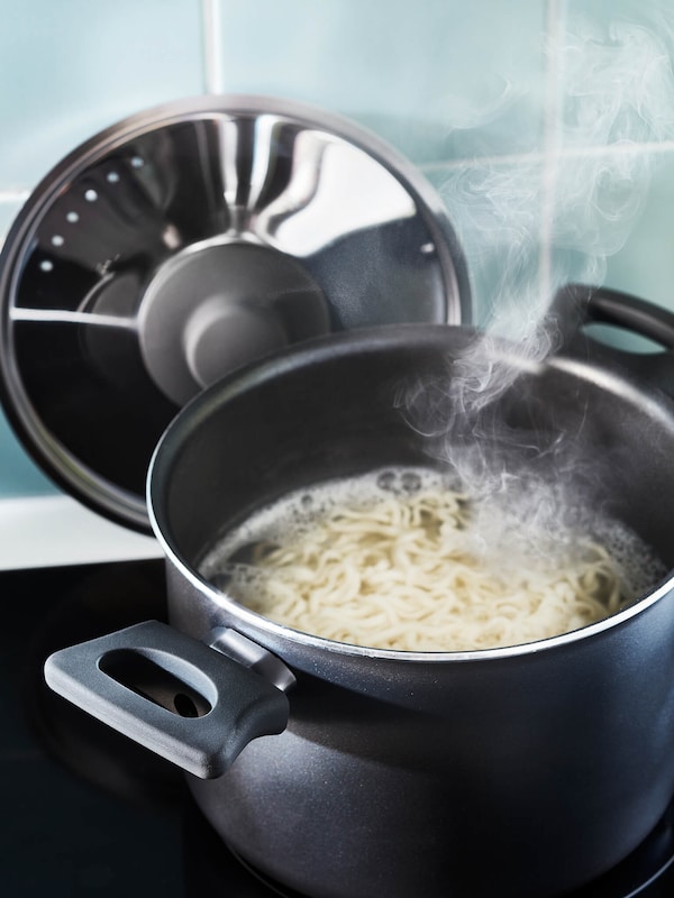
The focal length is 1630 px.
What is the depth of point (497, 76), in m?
0.867
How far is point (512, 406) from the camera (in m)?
0.858
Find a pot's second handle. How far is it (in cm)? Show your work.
Location: (198, 695)
Endpoints: (49, 657), (281, 731)
Size in pixels = sqrt((281 - 49)^2 + (731 - 657)^2) = 244 px
Physical size ≈ 9.1 cm
Distance = focal length * physical size / size in pixels = 1630 * 9.1 / 244 = 60.8 cm
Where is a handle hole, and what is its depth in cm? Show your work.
Location: (154, 683)
Endpoints: (103, 656), (208, 712)
Size in pixels = sqrt((208 - 103)^2 + (712 - 656)^2) = 119 px
Physical size ≈ 4.9 cm
Distance = focal length * physical size / size in pixels = 1630 * 4.9 / 119 = 67.1 cm
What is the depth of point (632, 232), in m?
0.926
